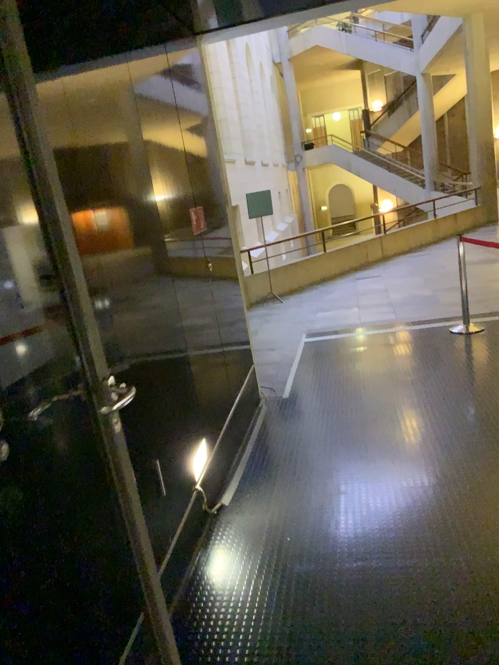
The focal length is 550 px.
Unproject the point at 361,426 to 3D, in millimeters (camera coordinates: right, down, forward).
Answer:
(753, 672, 3670)

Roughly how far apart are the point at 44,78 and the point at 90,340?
93 centimetres

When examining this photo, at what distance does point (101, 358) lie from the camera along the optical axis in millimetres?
1418

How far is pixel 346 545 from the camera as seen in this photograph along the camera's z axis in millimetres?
2430

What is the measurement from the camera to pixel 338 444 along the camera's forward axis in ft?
11.4

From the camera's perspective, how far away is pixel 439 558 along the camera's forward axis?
224 cm

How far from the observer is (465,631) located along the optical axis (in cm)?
185

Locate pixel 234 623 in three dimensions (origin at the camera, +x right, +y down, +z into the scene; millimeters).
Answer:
(-54, 1116, 2059)

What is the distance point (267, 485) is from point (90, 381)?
190cm

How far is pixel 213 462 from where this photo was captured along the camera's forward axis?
3203mm

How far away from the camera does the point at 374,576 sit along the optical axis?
2.20 m

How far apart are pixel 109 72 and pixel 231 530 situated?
2.12m

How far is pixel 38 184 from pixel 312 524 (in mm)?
2021

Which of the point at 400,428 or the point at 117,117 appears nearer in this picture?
the point at 117,117

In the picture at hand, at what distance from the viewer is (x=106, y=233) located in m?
2.12

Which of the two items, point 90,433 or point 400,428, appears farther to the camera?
point 400,428

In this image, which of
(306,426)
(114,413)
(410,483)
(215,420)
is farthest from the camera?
(306,426)

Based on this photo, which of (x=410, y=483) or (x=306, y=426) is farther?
(x=306, y=426)

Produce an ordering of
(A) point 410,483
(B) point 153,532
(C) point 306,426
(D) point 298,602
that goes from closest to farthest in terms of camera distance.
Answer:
(D) point 298,602
(B) point 153,532
(A) point 410,483
(C) point 306,426

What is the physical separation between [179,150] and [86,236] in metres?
1.48

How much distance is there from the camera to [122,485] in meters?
1.48

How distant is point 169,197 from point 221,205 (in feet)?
3.43

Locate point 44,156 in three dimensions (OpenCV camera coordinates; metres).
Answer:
(-0.47, -0.39, 1.27)
